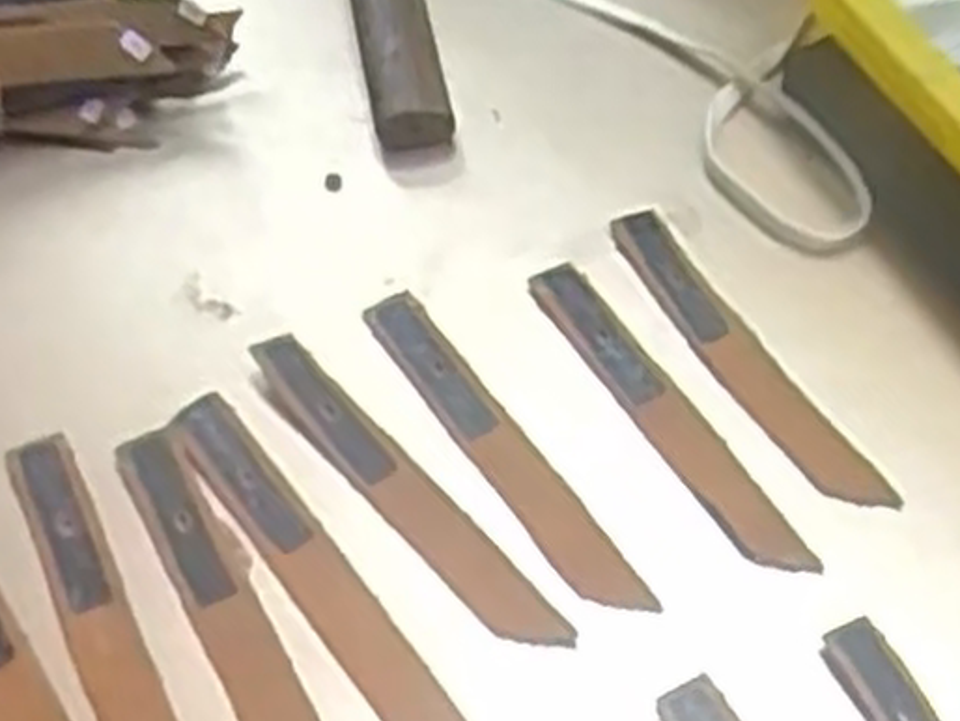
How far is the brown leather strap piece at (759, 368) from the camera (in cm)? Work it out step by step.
Endpoints: (619, 218), (868, 507)
Actual span ≈ 11.3 cm
Apparent span = √((868 − 619)² + (507 − 218)²) = 381 px
Focal length ≈ 1440 px
Distance from the camera = focal length × actual span / apparent span = 1440 × 11.3 / 381 = 42.7 cm
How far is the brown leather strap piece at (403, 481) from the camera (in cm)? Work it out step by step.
Endpoints: (260, 344), (549, 647)
Actual span ≈ 11.4 cm
Apparent span = √((549 − 260)² + (647 − 344)²) = 419 px
Distance from the camera = focal length × actual span / apparent span = 1440 × 11.4 / 419 = 39.2 cm
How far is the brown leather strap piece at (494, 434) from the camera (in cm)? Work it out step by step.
Endpoints: (385, 298), (630, 610)
Actual span ≈ 11.1 cm
Apparent span = √((630 − 385)² + (610 − 298)²) = 397 px
Distance from the camera = focal length × actual span / apparent span = 1440 × 11.1 / 397 = 40.3 cm
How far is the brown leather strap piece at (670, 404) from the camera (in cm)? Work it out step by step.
Endpoints: (546, 270), (794, 572)
Actual span ≈ 11.2 cm
Apparent span = √((794 − 546)² + (572 − 270)²) = 391 px
Distance from the camera = focal length × actual span / apparent span = 1440 × 11.2 / 391 = 41.2 cm
